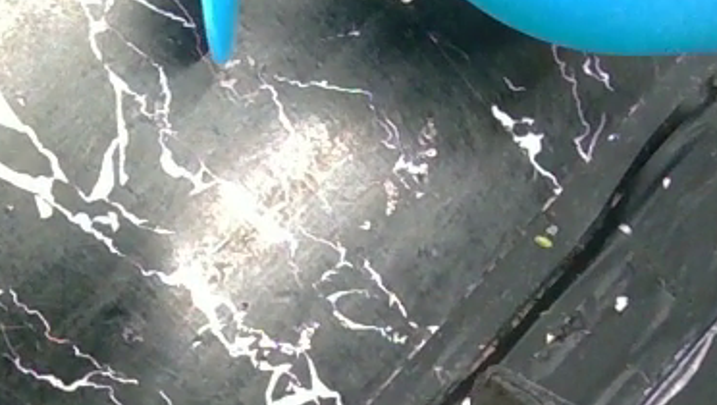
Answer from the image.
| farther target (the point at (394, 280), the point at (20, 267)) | The point at (394, 280) |
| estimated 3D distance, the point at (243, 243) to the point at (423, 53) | 10 cm |
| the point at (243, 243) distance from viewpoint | 29 cm |
